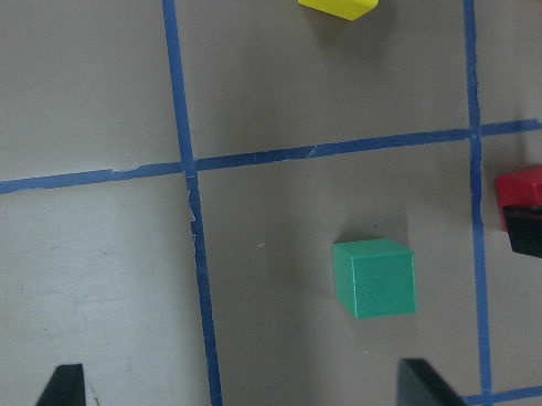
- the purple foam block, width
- I can't spot any purple foam block.
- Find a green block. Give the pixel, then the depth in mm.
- 376,278, 394 mm
